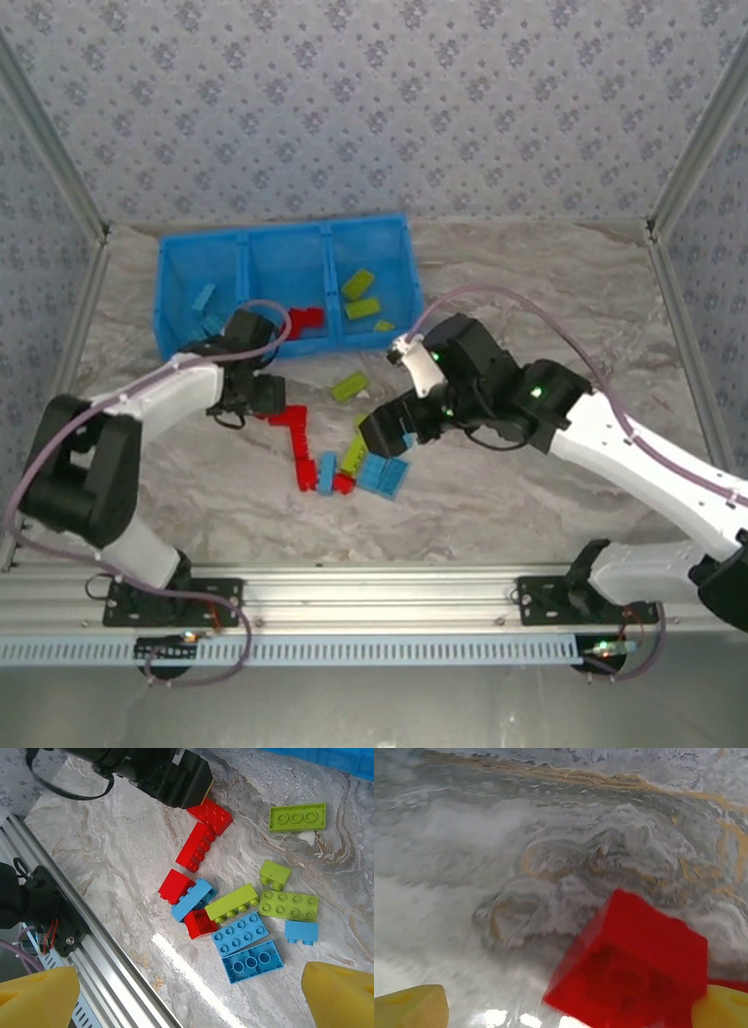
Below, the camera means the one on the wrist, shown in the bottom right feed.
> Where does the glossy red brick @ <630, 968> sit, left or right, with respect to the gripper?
right
